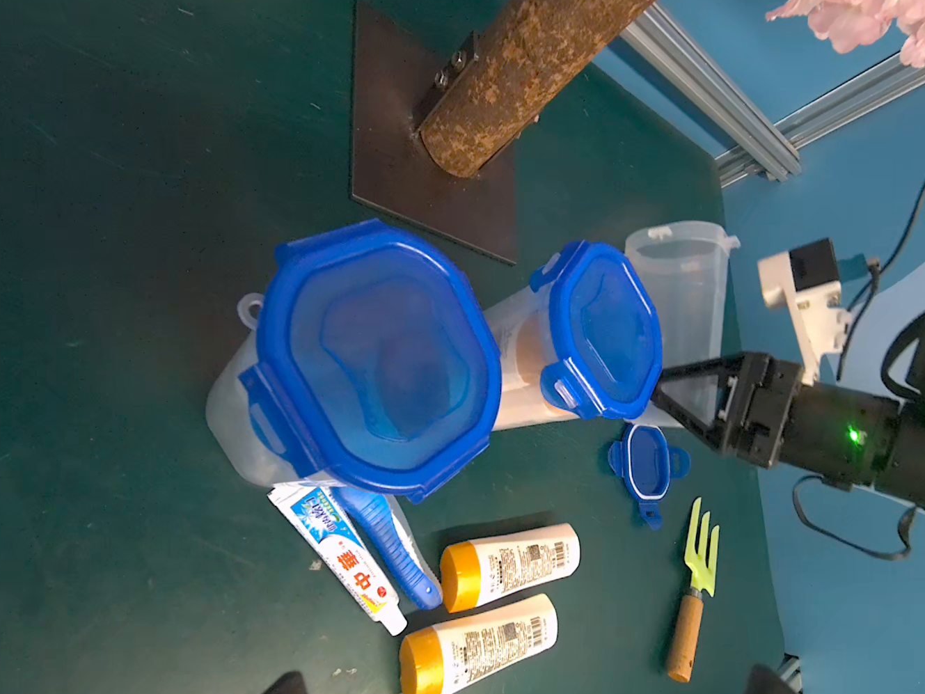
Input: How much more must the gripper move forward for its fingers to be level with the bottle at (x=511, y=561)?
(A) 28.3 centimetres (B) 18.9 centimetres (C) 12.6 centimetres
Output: B
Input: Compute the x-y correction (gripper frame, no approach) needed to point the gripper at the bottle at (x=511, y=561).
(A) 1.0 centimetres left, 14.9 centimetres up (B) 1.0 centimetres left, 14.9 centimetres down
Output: B
